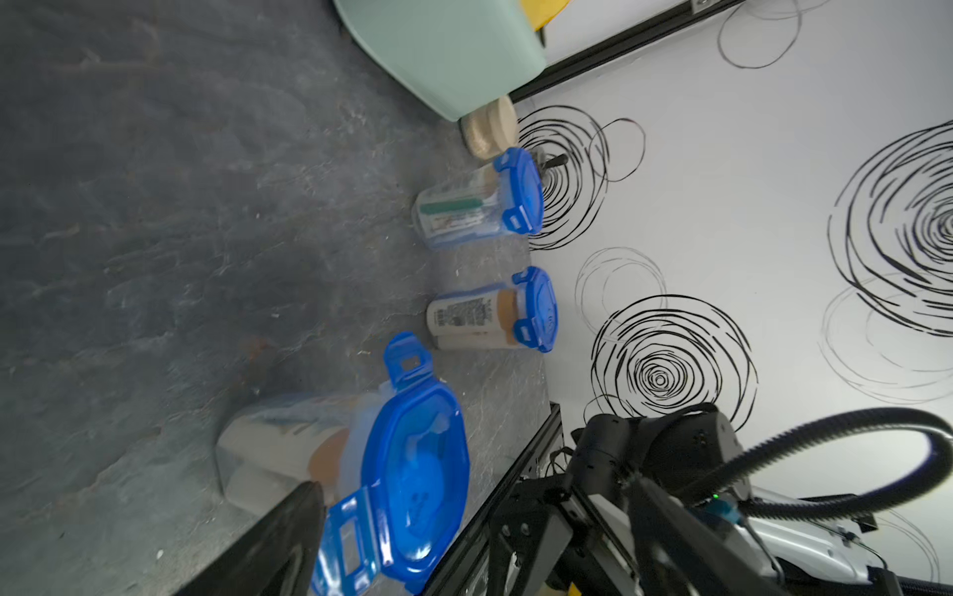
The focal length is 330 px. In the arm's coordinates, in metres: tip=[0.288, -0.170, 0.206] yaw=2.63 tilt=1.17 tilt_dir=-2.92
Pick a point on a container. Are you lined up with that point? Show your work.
Container: pixel (488, 203)
Spot straight below the gripper: (166, 430)
Error right in the image ≈ 0.209 m
Error up in the image ≈ 0.196 m
Image right, in the arm's axes = (cos(yaw), sin(yaw)) = (cos(2.63), sin(2.63)) = (-0.872, 0.490)
Image up, in the arm's axes = (-sin(yaw), cos(yaw)) = (-0.490, -0.872)
Move = error right × image right + error up × image up = 0.209 × (-0.872, 0.490) + 0.196 × (-0.490, -0.872) = (-0.278, -0.069) m
Goal = tip + move = (0.288, -0.170) + (-0.278, -0.069) = (0.010, -0.239) m
Distance to move = √((-0.278)² + (-0.069)²) = 0.286 m
Lined up (within 0.02 m)? 0.286 ≥ 0.02, so no
